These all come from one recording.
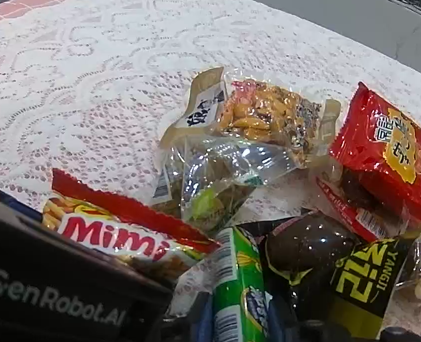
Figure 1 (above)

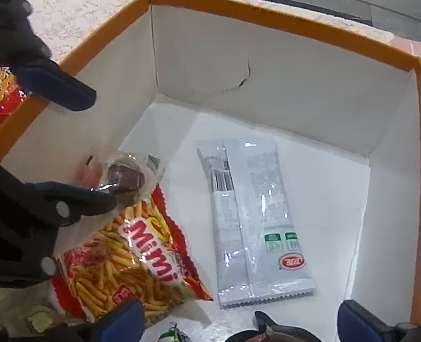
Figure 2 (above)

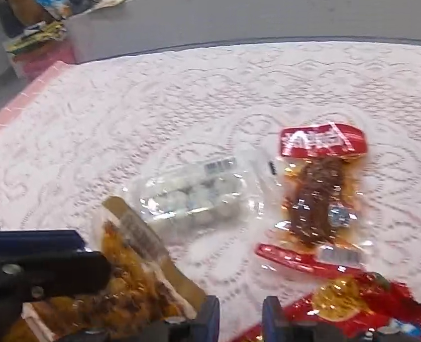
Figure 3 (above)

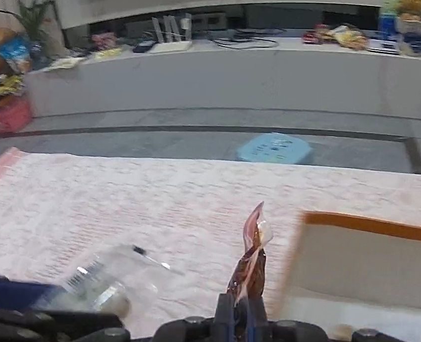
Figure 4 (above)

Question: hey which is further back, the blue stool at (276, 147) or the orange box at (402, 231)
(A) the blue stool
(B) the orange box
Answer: (A)

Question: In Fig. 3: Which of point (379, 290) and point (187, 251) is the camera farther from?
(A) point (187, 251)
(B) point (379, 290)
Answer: (A)

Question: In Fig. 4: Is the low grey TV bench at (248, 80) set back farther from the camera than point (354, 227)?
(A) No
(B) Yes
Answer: (B)

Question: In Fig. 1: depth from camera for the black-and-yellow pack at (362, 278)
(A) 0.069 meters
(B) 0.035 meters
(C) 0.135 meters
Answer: (C)

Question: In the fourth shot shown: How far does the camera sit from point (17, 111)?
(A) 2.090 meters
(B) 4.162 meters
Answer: (A)

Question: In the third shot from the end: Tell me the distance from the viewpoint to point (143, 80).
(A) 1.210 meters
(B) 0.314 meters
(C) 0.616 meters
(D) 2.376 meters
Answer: (B)

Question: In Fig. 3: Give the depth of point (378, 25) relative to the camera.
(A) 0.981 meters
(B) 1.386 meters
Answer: (B)

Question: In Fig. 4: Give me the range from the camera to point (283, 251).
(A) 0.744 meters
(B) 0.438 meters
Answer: (B)

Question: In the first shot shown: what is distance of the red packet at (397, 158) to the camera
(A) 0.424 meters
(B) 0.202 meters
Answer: (B)

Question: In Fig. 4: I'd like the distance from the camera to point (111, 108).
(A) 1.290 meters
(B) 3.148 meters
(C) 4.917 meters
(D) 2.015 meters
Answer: (D)

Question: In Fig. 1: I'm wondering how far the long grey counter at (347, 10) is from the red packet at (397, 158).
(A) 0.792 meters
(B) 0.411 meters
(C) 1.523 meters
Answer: (C)

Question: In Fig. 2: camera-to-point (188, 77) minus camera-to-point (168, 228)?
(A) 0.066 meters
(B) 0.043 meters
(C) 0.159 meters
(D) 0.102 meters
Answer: (D)

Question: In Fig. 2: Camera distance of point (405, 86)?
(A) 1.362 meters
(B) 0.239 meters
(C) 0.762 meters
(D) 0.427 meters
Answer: (B)

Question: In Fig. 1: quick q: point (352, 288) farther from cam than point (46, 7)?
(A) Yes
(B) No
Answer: (B)

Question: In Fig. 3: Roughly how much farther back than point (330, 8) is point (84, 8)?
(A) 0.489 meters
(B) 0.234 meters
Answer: (A)

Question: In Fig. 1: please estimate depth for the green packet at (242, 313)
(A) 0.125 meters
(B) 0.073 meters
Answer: (A)

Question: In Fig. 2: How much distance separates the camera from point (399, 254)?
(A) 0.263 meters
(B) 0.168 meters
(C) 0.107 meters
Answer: (B)

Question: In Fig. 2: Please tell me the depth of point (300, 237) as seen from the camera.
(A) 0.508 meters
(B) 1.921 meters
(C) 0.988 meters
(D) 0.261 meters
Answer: (D)

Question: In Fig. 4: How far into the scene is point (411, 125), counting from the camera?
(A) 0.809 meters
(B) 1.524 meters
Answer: (B)

